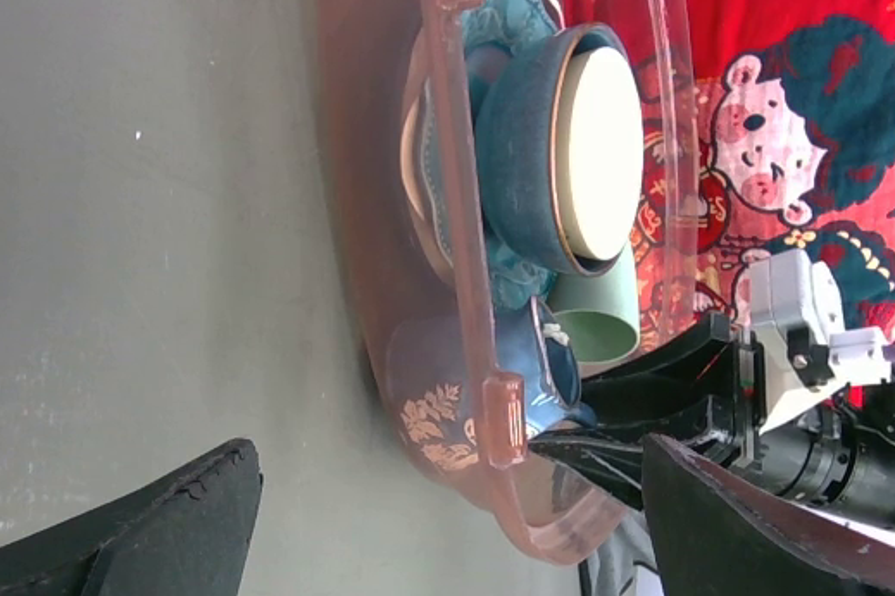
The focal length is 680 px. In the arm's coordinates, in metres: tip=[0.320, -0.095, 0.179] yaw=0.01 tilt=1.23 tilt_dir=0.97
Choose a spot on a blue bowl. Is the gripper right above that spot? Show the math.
Blue bowl: at (516, 123)
Where the gripper would land: (56, 423)
Gap right in the image ≈ 0.181 m
Gap up in the image ≈ 0.145 m
Image right, in the arm's axes = (cos(yaw), sin(yaw)) = (cos(0.01), sin(0.01)) = (1.000, 0.010)
Image up, in the arm's axes = (-sin(yaw), cos(yaw)) = (-0.010, 1.000)
Move = gap right · image right + gap up · image up = 0.181 · (1.000, 0.010) + 0.145 · (-0.010, 1.000) = (0.180, 0.147) m
Goal = tip + move = (0.320, -0.095) + (0.180, 0.147) = (0.500, 0.052) m
Distance to move = √(0.180² + 0.147²) = 0.232 m
Lined up (within 0.02 m)? 0.232 ≥ 0.02, so no
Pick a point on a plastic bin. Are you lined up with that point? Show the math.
Plastic bin: at (390, 4)
Where the gripper would land: (56, 423)
Gap right in the image ≈ 0.156 m
Gap up in the image ≈ 0.213 m
Image right, in the arm's axes = (cos(yaw), sin(yaw)) = (cos(0.01), sin(0.01)) = (1.000, 0.010)
Image up, in the arm's axes = (-sin(yaw), cos(yaw)) = (-0.010, 1.000)
Move = gap right · image right + gap up · image up = 0.156 · (1.000, 0.010) + 0.213 · (-0.010, 1.000) = (0.154, 0.215) m
Goal = tip + move = (0.320, -0.095) + (0.154, 0.215) = (0.474, 0.120) m
Distance to move = √(0.154² + 0.215²) = 0.264 m
Lined up (within 0.02 m)? 0.264 ≥ 0.02, so no
